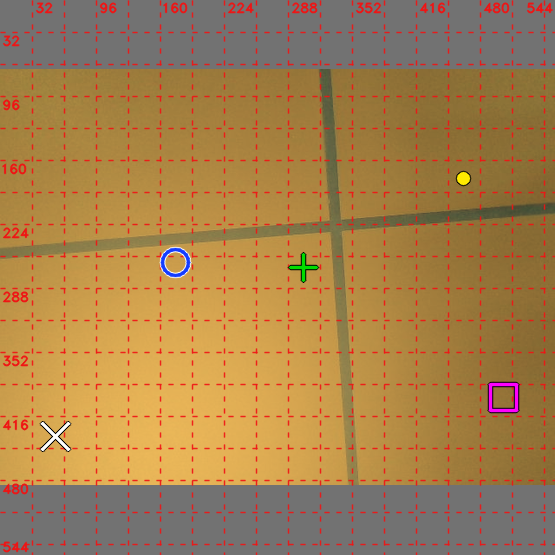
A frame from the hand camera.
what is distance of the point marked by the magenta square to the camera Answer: 13.9 inches
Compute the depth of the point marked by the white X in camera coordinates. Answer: 14.7 inches
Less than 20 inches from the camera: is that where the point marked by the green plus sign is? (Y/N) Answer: Y
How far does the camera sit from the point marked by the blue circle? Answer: 13.9 inches
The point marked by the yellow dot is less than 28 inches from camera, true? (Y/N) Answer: Y
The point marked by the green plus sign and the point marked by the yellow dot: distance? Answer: 6.0 inches
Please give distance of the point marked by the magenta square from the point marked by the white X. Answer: 16.1 inches
